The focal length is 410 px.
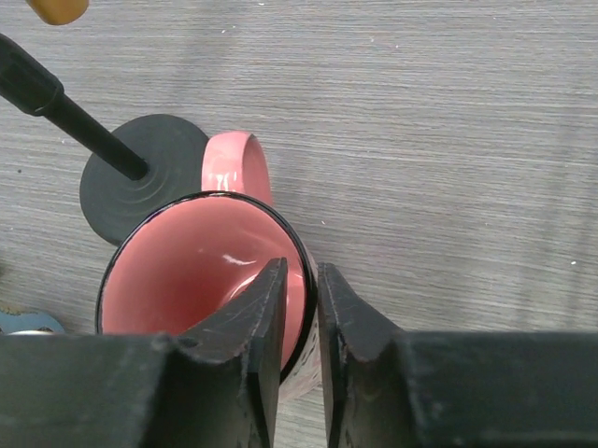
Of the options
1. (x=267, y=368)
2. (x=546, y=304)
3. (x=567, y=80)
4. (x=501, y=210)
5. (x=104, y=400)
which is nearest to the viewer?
(x=104, y=400)

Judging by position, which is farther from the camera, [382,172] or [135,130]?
[135,130]

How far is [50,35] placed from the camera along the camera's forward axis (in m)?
0.40

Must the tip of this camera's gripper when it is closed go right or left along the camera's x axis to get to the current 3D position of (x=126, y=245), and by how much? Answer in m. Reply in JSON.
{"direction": "left", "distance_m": 0.069}

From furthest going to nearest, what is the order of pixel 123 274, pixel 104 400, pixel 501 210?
pixel 501 210
pixel 123 274
pixel 104 400

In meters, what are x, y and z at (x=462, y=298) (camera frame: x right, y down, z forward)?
(0.099, 0.045, 0.242)

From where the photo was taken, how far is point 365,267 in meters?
0.26

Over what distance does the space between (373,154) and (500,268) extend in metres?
0.11

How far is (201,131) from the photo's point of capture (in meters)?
0.31

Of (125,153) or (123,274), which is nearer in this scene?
(123,274)

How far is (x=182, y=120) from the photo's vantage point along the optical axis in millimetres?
312

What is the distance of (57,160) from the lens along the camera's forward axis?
34.3 cm

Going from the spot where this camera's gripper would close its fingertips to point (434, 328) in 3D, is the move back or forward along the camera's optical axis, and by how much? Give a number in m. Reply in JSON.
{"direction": "forward", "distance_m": 0.090}

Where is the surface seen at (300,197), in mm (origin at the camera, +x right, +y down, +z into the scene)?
(1, -19, 286)

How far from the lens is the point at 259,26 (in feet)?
1.14

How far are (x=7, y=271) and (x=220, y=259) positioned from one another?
23.5cm

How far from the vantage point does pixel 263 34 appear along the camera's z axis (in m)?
0.34

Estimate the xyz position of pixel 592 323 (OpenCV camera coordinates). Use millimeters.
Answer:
(167, 56, 223)

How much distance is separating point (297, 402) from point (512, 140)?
0.723ft

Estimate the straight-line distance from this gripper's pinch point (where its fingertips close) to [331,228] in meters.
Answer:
0.13

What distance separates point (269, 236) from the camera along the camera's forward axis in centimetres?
16.2

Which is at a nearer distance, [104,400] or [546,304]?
[104,400]

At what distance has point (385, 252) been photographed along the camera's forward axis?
261 mm

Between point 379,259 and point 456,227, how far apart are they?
2.09 inches

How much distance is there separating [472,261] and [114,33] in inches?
14.69

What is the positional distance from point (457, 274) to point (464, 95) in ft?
0.43

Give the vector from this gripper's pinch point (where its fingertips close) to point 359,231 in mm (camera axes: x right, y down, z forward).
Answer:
(40, -12, 119)
